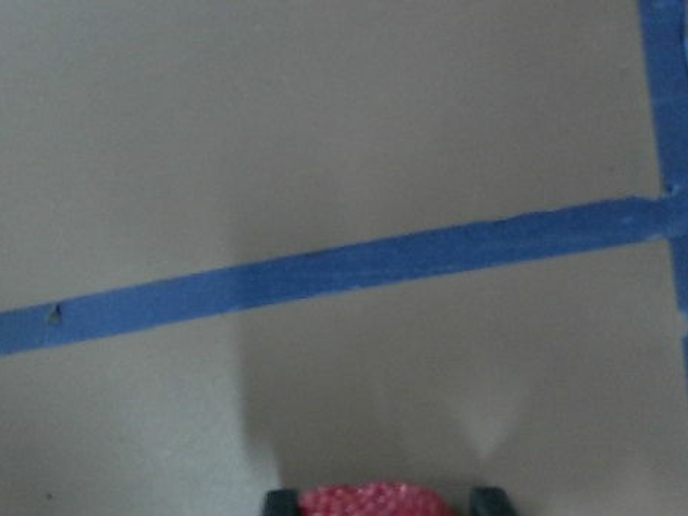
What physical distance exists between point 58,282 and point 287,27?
0.076m

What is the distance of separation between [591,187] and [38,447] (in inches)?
5.41

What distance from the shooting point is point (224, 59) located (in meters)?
0.147

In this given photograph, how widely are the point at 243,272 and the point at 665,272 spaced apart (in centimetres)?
9.0

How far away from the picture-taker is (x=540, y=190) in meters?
0.144

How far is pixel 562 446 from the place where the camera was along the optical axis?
0.149 m

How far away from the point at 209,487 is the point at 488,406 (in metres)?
0.066

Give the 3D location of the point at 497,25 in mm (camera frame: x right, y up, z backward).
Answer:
(31, 48, -142)

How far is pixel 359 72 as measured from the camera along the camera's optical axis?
145 mm

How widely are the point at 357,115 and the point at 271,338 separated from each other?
0.171 feet

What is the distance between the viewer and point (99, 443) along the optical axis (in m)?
0.156

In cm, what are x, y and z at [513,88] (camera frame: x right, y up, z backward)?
(3.5, 3.5, -14.3)

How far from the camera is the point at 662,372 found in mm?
146

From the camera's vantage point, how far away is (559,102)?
0.143 m

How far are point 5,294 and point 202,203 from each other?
51 mm

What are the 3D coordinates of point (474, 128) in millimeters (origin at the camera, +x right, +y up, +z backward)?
(27, 27, -144)

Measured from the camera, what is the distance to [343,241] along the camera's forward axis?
5.84 inches

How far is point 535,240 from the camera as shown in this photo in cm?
14.5
